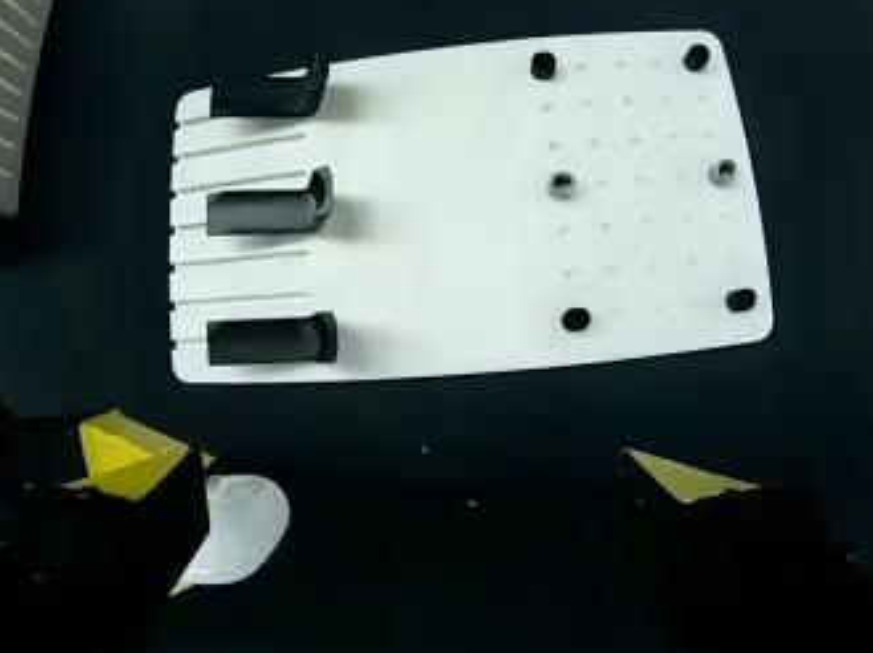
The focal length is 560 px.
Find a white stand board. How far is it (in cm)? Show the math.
Position in the image: (449, 264)
Edge pixels: (450, 49), (476, 372)
Size in pixels = √((476 - 450)² + (372 - 49)²) = 324 px
Real size ≈ 15.7 cm
Depth = focal length × real size / size in pixels = 560 × 15.7 / 324 = 27.1 cm
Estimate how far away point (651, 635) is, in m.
0.218
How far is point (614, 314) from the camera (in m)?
0.239
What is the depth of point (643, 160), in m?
0.245
